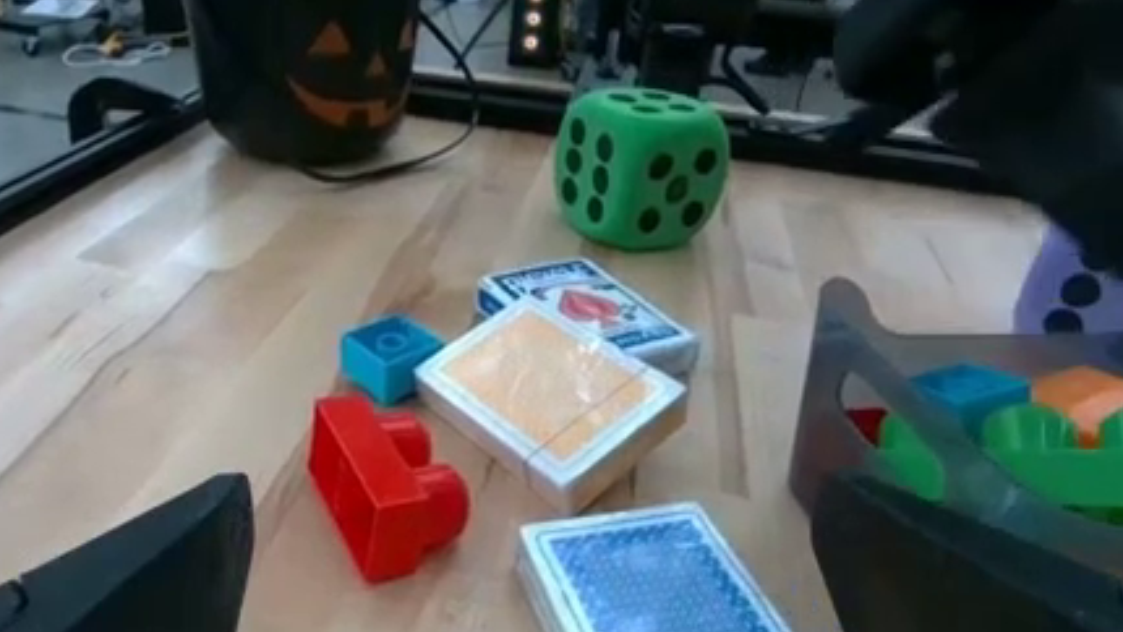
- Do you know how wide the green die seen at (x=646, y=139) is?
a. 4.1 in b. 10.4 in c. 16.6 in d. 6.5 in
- a
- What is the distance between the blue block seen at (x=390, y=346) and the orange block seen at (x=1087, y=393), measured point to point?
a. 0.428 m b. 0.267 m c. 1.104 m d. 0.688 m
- b
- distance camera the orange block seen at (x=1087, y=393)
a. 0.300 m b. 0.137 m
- a
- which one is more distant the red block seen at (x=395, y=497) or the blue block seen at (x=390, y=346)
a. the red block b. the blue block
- b
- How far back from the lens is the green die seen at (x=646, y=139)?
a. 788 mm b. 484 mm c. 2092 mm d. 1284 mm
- b
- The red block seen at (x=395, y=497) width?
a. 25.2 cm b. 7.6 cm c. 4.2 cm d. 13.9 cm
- c
